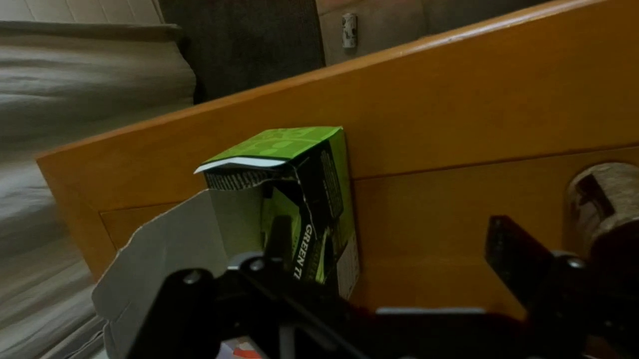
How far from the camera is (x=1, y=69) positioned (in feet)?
2.704

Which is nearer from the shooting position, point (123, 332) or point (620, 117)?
point (123, 332)

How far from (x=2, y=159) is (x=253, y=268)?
98.2 cm

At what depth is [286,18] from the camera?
120.4 centimetres

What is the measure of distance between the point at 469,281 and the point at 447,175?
86mm

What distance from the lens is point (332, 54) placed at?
1199 millimetres

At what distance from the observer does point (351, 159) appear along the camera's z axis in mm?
287

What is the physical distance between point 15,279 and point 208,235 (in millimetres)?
868

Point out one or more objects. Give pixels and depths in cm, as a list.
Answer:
- green sachet [281, 207]: 27.6 cm

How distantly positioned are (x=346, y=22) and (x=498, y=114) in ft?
3.304

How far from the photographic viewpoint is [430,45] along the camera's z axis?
0.780 ft

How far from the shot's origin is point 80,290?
0.960 metres

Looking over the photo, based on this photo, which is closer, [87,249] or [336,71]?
[336,71]

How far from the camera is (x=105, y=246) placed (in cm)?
46.8

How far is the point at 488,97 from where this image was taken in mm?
233

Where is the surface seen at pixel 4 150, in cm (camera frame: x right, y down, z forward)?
(-70.5, -6.8, 81.6)

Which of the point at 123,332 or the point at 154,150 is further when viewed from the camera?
the point at 154,150

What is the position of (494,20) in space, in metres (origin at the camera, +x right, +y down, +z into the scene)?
(0.106, -0.099, 0.225)
